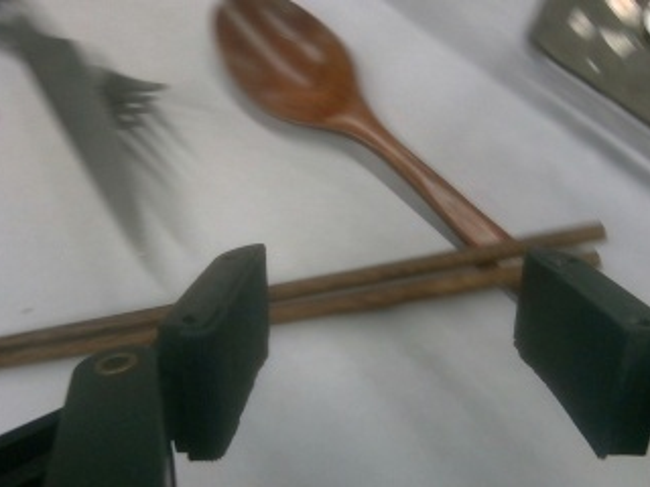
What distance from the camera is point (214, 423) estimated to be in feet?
0.229

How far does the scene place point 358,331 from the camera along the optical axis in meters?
0.154

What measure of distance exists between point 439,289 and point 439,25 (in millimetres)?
114

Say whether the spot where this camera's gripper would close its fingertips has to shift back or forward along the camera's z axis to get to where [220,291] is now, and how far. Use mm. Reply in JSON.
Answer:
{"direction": "back", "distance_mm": 34}

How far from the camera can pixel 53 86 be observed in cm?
17.3

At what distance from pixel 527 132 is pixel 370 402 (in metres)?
0.118

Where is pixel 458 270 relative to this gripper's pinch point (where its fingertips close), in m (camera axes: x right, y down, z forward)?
(0.029, 0.003, 0.035)

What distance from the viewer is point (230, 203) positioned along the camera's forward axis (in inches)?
6.65

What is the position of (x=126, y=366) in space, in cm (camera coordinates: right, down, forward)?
(-2.9, 1.8, 6.7)

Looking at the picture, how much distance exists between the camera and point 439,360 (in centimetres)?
15.0

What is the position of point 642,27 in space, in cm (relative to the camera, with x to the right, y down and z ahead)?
(11.0, -7.5, 14.5)

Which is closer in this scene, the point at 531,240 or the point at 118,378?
the point at 118,378

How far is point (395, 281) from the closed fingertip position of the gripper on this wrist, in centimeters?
3.7

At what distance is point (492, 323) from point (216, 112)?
13.3 cm

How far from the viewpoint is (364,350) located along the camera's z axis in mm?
152

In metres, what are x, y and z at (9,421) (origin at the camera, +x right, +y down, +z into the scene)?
(-0.106, 0.060, 0.155)

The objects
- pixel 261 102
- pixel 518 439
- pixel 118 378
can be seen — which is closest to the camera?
pixel 118 378

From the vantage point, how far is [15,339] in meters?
0.160

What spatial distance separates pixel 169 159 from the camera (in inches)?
6.89

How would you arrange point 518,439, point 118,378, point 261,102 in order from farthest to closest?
point 261,102 > point 518,439 > point 118,378

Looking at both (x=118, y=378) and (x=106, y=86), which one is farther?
(x=106, y=86)

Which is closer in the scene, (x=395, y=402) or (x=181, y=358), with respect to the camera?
(x=181, y=358)

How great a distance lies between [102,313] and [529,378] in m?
0.151

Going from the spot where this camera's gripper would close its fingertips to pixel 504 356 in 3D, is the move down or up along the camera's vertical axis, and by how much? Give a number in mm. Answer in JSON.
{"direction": "down", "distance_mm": 32}

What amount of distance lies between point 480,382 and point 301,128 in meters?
0.115

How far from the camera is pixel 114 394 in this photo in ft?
0.200

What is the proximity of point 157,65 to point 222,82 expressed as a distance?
0.029 m
